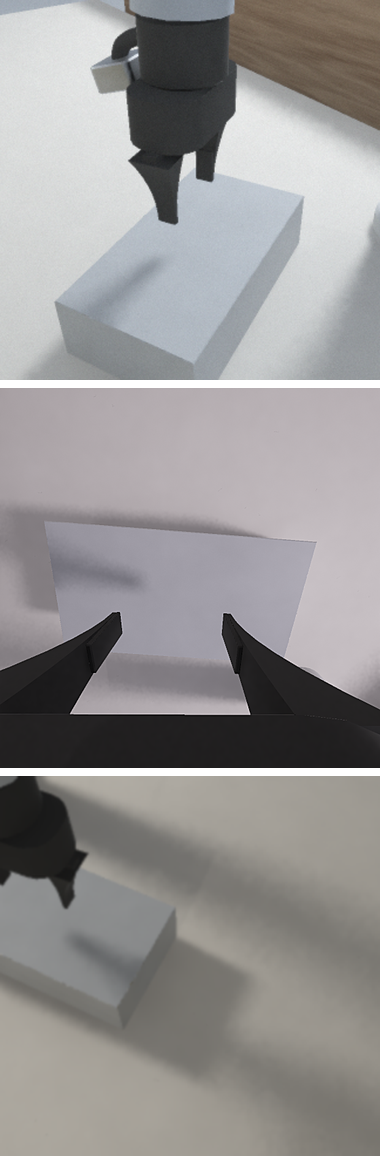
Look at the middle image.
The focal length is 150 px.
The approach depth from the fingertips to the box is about 1.8 inches.
